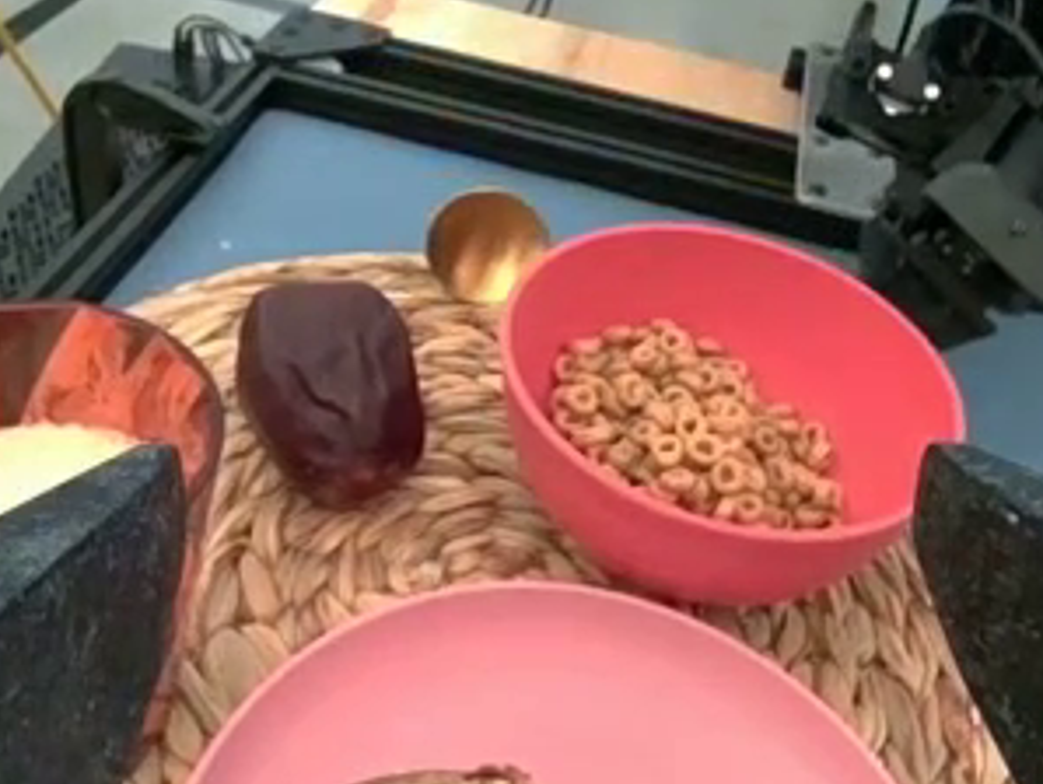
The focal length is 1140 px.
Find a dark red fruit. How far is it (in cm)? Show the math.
Location: (323, 369)
Edges: (309, 283), (348, 504)
Size in pixels = √((348 - 309)² + (504 - 283)²) = 224 px
Actual size ≈ 7.6 cm
Depth = focal length × actual size / size in pixels = 1140 × 7.6 / 224 = 38.7 cm
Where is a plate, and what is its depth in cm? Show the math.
Location: (565, 684)
Edges: (204, 757), (869, 757)
Size in pixels = 869 - 204 = 665 px
Actual size ≈ 17.9 cm
Depth = focal length × actual size / size in pixels = 1140 × 17.9 / 665 = 30.7 cm
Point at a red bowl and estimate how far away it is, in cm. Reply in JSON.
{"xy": [838, 355], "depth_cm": 40.7}
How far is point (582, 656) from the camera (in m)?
0.34
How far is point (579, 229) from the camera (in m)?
0.56
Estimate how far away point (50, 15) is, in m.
2.44
